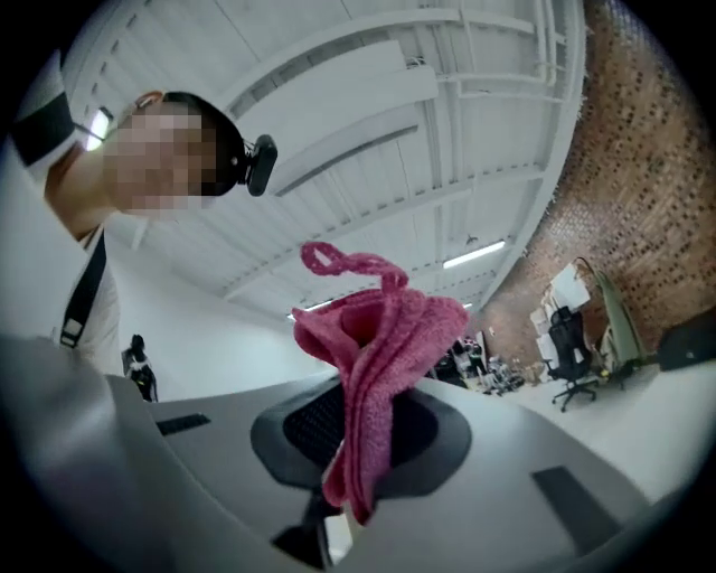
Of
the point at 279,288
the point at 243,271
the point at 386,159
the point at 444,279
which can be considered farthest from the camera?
the point at 444,279

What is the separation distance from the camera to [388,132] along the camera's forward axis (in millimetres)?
1051

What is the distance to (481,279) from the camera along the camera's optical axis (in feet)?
14.602

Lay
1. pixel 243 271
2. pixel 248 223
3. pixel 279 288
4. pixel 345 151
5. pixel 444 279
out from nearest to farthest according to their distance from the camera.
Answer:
pixel 345 151 → pixel 248 223 → pixel 243 271 → pixel 279 288 → pixel 444 279

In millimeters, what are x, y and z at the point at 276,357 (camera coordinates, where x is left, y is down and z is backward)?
(1991, 1640, -3522)

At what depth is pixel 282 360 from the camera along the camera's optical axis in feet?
11.887

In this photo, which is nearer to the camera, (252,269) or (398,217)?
(398,217)

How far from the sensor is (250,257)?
91.43 inches

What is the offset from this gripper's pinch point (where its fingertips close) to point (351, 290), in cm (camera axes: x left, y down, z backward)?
(22.6, 1.9, -361.6)

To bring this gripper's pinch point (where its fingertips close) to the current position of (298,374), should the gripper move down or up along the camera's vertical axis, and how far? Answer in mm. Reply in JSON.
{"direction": "down", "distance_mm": 2166}

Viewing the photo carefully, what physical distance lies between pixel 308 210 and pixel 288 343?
3480 mm

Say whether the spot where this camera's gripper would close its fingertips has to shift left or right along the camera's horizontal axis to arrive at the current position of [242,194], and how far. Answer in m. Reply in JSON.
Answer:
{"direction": "left", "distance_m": 1.313}

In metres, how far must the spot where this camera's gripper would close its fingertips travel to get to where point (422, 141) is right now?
2.068

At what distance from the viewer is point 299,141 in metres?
1.013

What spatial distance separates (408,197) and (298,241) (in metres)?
1.611

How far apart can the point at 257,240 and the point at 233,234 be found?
0.346 metres

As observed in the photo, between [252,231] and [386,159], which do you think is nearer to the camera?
[386,159]

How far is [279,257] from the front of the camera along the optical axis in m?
2.460

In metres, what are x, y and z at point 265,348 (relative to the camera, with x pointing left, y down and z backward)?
(2.153, 1.369, -3.340)

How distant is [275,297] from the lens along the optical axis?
3.371 m

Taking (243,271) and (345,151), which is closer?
(345,151)

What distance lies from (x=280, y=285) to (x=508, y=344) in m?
6.173

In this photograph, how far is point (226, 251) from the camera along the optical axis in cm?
208.8

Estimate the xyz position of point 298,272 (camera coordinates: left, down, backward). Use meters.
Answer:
(1.122, -0.257, -2.834)

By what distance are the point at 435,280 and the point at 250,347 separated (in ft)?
14.639

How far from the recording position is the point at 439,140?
4.378 ft

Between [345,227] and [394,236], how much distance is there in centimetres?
80.7
